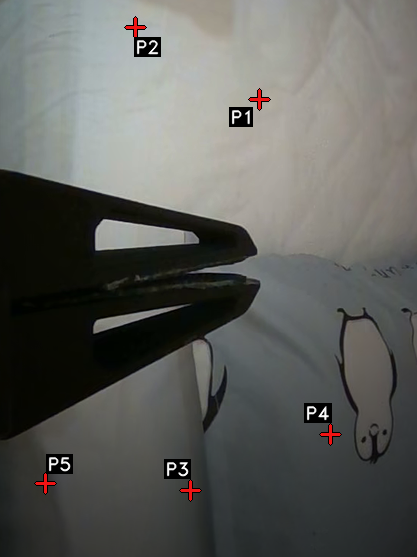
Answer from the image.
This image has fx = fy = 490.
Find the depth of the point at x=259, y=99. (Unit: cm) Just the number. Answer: 47.7
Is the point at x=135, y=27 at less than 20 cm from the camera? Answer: No.
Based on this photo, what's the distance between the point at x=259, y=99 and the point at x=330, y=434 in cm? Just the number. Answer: 31.5
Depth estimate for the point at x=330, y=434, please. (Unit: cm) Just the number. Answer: 37.4
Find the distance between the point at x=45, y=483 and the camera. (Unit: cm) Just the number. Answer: 40.4
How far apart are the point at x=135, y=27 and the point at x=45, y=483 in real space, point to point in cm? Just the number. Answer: 37.4
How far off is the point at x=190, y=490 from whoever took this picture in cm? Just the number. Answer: 43.4
